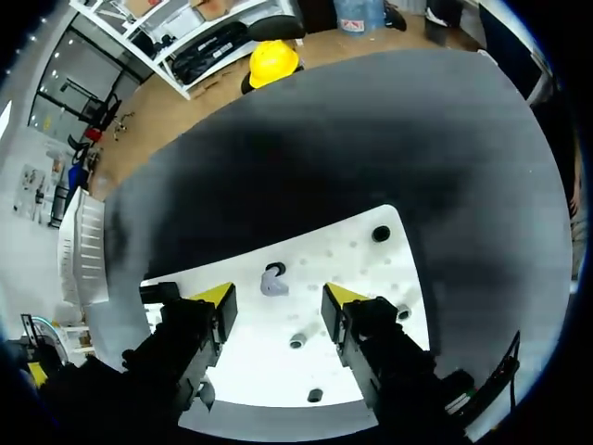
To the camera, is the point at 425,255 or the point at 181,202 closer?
the point at 425,255

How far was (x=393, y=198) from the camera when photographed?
0.14 m

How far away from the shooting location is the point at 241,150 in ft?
0.64

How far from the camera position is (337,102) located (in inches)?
6.78

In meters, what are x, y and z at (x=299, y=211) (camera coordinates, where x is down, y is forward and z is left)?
(-0.004, 0.162, -0.012)

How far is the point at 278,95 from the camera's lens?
0.20 metres

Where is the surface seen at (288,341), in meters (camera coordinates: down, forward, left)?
(0.101, 0.135, -0.002)

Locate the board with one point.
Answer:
[371,260]

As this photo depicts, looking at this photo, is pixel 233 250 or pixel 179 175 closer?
pixel 233 250

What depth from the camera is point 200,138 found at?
0.22 m

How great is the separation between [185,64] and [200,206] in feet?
5.74

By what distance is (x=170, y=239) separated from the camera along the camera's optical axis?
203mm

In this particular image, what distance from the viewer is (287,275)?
0.15 metres

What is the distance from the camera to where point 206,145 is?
0.21 m

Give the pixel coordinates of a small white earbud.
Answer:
[273,281]

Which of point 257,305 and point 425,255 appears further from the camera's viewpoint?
point 257,305

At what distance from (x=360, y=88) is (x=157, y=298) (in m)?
0.31

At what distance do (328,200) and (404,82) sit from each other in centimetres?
17.2

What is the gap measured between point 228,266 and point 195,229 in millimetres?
62
